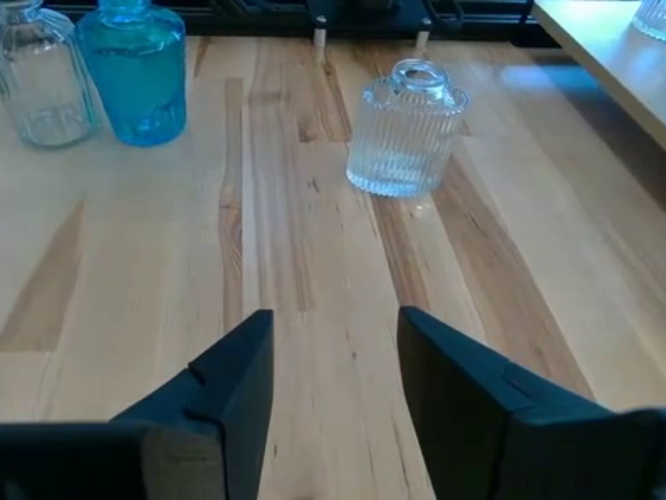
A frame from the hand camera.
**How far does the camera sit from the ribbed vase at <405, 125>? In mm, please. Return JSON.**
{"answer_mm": 276}

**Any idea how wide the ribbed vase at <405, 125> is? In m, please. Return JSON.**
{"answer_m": 0.062}

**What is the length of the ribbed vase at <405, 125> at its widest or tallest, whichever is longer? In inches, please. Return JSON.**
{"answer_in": 3.4}

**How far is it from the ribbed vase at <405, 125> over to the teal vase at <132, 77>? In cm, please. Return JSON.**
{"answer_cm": 17.9}

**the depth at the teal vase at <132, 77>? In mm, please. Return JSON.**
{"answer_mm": 293}

